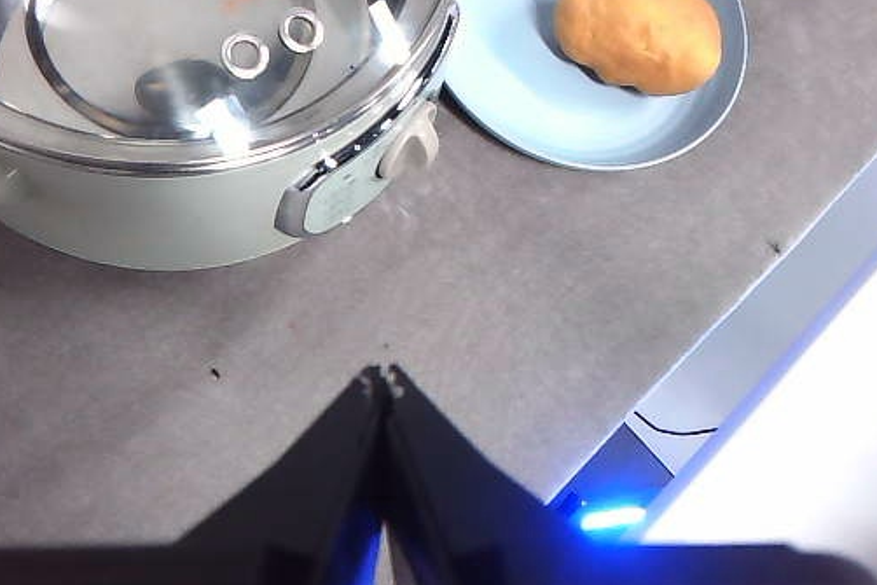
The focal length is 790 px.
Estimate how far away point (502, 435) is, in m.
0.396
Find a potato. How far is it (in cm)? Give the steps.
Pixel: (631, 21)
Endpoints: (556, 27), (718, 27)
Size in the image = 718 − 556 = 162 px
Actual size ≈ 8.6 cm
Distance from the camera = focal length × actual size ÷ size in the image = 790 × 8.6 ÷ 162 = 41.9 cm
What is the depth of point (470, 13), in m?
0.466
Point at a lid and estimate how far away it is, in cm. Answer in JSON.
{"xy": [75, 20], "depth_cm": 37.7}
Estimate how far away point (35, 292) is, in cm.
38.3
